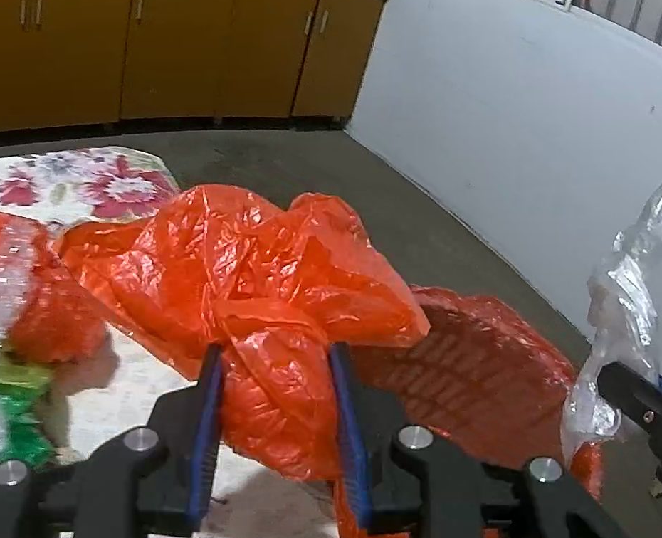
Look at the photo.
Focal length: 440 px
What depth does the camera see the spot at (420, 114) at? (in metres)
1.84 m or so.
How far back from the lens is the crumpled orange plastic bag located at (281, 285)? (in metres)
Depth: 0.13 m.
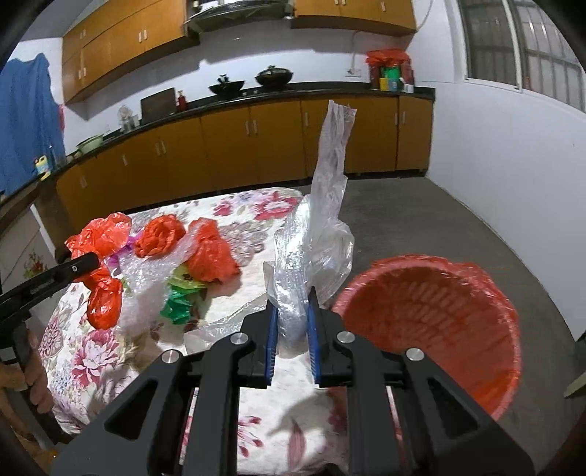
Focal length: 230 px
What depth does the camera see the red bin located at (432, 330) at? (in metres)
0.34 m or so.
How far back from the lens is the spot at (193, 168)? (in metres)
Depth: 1.64 m.
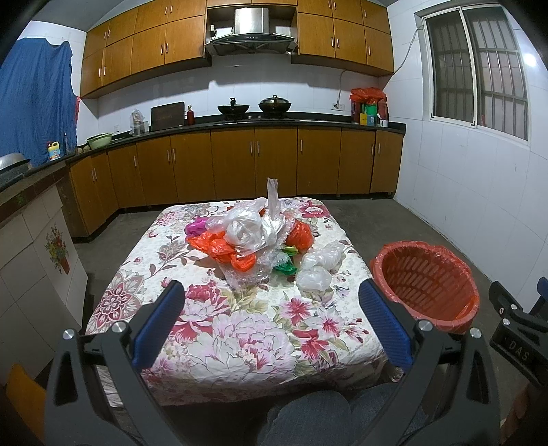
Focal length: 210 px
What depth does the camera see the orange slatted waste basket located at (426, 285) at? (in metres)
0.46 m or so.
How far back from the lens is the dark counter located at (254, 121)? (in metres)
Depth: 1.64 m.
